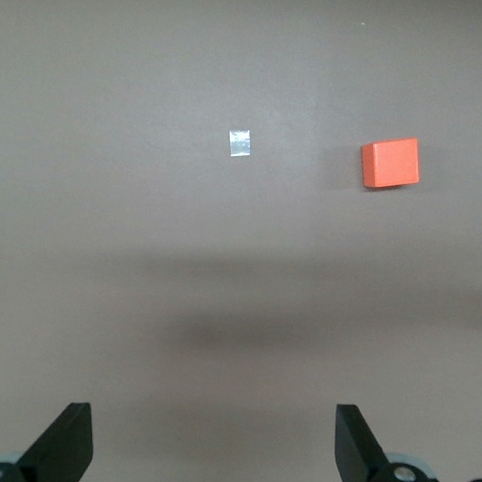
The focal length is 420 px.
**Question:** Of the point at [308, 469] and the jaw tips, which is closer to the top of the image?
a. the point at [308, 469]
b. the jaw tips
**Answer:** b

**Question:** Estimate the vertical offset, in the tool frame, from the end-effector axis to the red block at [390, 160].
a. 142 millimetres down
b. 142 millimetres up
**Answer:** b

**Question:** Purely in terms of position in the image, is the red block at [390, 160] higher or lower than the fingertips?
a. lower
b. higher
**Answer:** b

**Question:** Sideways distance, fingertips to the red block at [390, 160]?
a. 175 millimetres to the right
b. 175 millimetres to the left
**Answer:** a

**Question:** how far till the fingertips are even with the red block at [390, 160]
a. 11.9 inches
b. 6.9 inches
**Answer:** a

